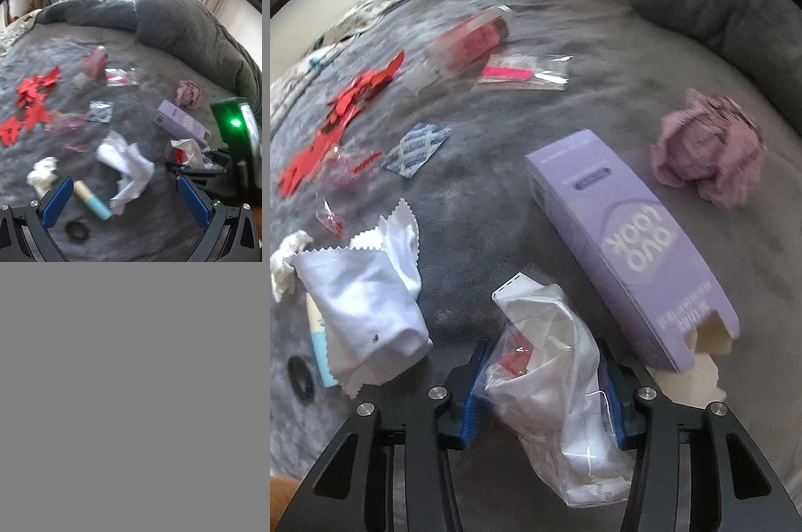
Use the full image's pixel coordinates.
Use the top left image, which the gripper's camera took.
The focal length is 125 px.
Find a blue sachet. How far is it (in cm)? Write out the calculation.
Position in the image: (101, 111)
Endpoints: (87, 110), (112, 113)
Span in pixels = √((112 − 87)² + (113 − 110)²) = 25 px
Real span ≈ 4.6 cm
Depth = focal length × real span / span in pixels = 125 × 4.6 / 25 = 23.0 cm
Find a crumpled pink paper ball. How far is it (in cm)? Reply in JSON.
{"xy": [187, 93], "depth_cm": 22.3}
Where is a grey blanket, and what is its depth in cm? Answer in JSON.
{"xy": [144, 66], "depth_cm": 29.4}
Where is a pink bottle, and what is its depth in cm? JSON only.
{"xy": [94, 62], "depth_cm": 22.6}
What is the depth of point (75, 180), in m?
0.17
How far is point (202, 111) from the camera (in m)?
0.26
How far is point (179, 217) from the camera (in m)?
0.17
